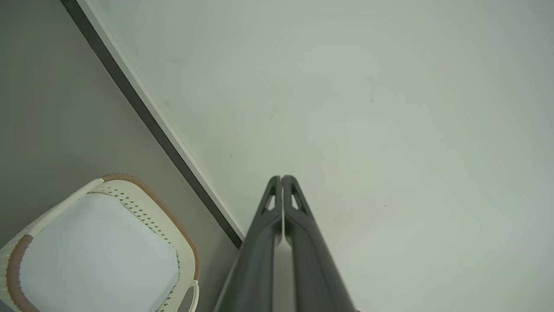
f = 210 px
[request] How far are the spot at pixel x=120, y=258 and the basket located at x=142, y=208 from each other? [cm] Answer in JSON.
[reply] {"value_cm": 10.1}
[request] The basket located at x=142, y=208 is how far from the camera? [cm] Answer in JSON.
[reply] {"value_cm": 43.4}
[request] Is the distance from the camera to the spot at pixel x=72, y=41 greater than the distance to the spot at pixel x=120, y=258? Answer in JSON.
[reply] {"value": true}
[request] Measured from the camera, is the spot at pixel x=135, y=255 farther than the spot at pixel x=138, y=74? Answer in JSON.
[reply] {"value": false}
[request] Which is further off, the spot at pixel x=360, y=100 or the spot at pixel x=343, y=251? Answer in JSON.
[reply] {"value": "spot at pixel x=343, y=251"}
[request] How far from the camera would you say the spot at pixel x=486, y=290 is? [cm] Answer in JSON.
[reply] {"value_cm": 87.7}
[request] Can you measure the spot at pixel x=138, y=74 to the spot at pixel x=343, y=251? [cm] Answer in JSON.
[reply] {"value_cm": 90.1}
